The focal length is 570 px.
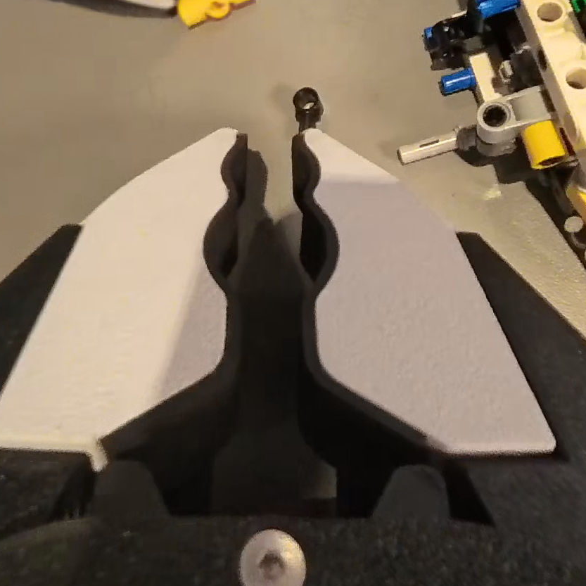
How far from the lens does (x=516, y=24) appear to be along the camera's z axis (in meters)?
0.129

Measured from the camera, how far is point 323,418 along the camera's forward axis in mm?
78

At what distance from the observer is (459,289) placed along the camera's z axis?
0.087m

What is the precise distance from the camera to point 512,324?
83mm

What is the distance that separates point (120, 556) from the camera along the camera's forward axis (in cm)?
5.6

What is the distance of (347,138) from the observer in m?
0.157

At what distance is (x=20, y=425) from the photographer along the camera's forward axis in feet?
0.224

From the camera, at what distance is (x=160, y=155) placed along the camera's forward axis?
171 mm

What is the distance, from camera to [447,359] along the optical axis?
0.078 metres
